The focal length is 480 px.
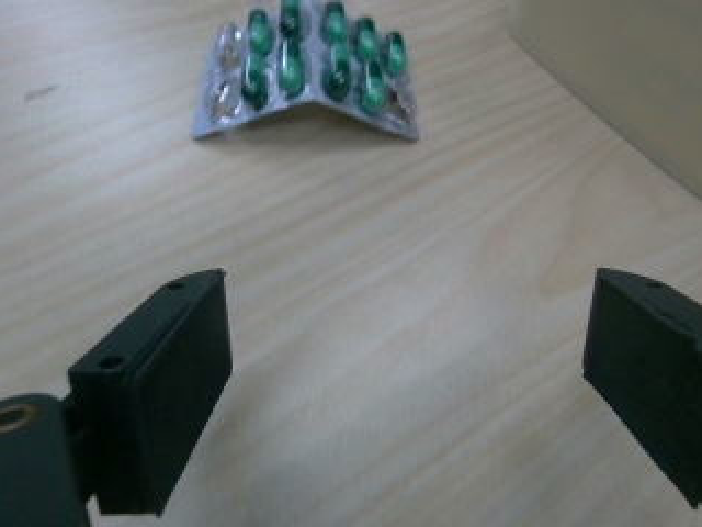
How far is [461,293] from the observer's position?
13.4 cm

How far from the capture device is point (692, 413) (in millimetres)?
66

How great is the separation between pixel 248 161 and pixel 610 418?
0.128 m

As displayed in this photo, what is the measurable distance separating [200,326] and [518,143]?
13.3 centimetres

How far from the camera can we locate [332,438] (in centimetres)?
11.1

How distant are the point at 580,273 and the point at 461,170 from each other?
0.051 meters

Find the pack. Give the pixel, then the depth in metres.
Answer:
(306,69), 0.157 metres

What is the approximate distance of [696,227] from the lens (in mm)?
151

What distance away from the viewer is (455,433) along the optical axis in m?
0.113

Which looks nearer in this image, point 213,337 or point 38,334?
point 213,337

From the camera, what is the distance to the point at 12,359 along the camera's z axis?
118mm

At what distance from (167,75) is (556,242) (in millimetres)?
149

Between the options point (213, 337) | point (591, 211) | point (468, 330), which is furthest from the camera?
point (591, 211)

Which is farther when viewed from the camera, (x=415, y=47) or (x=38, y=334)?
(x=415, y=47)

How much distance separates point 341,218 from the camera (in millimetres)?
146

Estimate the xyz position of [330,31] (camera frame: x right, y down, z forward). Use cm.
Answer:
(-0.7, -8.1, 16.7)

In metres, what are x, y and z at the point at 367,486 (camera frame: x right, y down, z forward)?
(0.004, 0.050, 0.106)

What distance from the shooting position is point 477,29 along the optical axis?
20.6 cm
